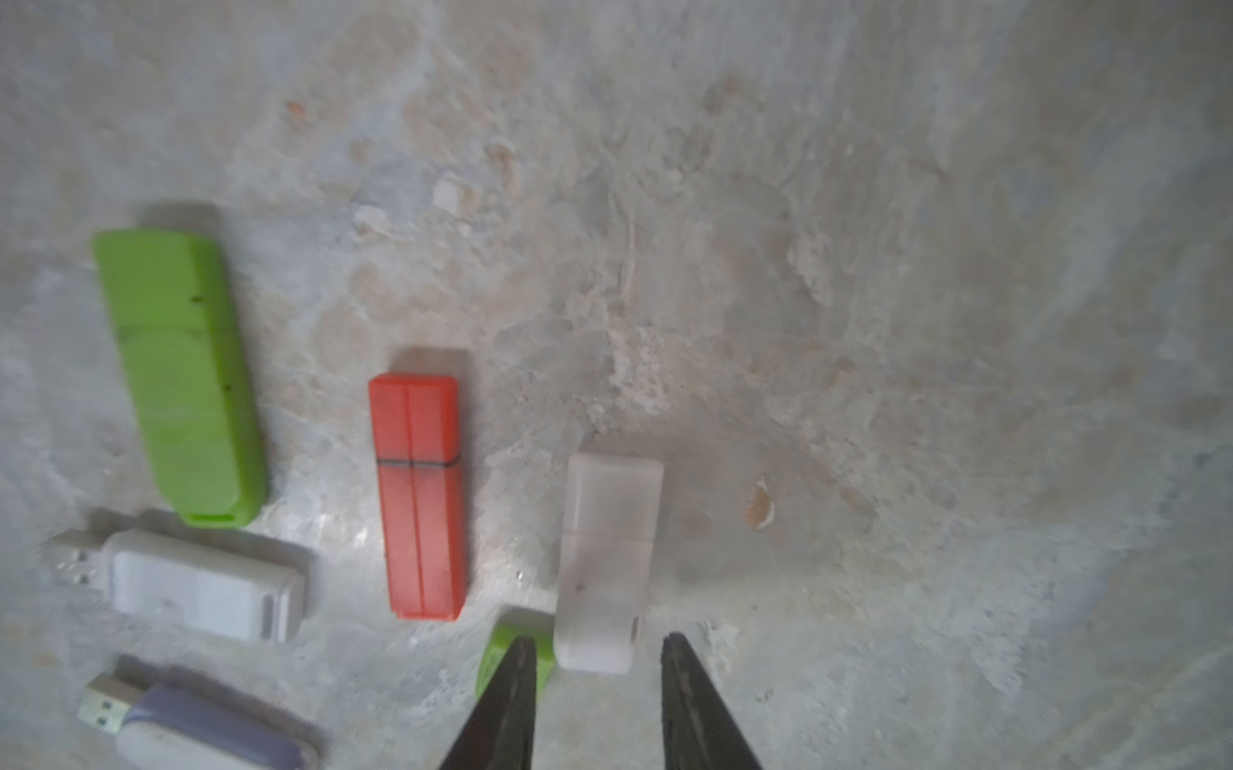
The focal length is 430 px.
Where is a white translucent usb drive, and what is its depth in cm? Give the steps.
Position in the image: (606, 559)
Edge pixels: (593, 672), (617, 456)
Span in the image = √((617 − 593)² + (672 − 456)²) = 217 px
True span ≈ 5.2 cm
Depth = focal length × true span ÷ span in the image = 430 × 5.2 ÷ 217 = 10.3 cm
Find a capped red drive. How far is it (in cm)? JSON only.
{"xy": [420, 496], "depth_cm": 9.6}
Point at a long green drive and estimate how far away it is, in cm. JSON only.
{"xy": [179, 373], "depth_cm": 8.9}
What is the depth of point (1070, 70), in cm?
8.3
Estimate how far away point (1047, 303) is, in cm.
9.5
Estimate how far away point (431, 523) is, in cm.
9.8
